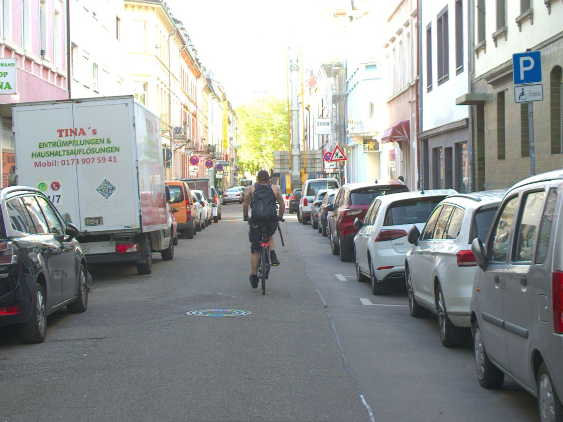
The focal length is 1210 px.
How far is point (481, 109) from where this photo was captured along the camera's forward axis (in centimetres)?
3159

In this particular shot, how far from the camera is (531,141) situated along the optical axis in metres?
25.4

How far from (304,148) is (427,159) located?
111 ft

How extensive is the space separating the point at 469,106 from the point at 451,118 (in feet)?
11.6

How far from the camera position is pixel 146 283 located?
19697 mm

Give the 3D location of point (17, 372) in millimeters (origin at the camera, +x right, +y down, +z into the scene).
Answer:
(-2240, 1368, 10214)

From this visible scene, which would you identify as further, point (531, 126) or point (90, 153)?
point (531, 126)

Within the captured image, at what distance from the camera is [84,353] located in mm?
11233

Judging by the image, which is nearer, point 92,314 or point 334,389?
point 334,389

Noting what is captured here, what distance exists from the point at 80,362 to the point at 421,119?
35.3 m

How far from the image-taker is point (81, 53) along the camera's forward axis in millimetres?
39950

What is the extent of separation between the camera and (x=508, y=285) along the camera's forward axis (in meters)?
8.11

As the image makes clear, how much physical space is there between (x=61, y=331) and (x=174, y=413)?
18.1 feet

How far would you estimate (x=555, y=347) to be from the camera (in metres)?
6.63

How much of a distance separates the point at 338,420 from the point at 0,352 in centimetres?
331

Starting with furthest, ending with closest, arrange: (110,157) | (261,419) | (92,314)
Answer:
(110,157) → (92,314) → (261,419)

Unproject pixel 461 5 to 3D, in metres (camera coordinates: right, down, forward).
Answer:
(5.23, -5.95, 35.14)

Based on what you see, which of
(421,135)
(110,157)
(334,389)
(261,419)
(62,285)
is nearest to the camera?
(261,419)

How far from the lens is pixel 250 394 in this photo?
28.7ft

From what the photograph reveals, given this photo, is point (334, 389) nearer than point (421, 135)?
Yes

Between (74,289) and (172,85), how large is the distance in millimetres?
61318

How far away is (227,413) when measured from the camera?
8114 mm

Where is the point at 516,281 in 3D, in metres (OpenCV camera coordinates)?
(1.55, 0.46, 7.98)
